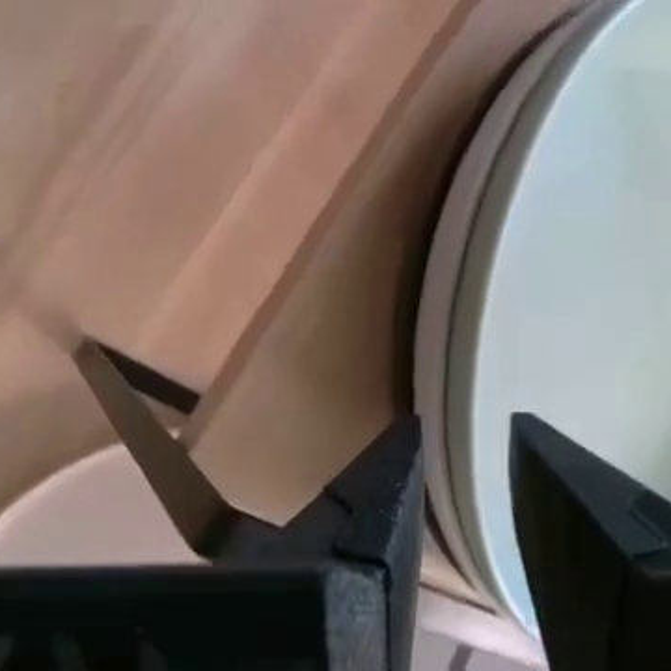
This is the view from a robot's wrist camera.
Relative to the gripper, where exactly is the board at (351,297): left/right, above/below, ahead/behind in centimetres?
Left: 2.8 cm, up: 1.1 cm, forward: 5.3 cm

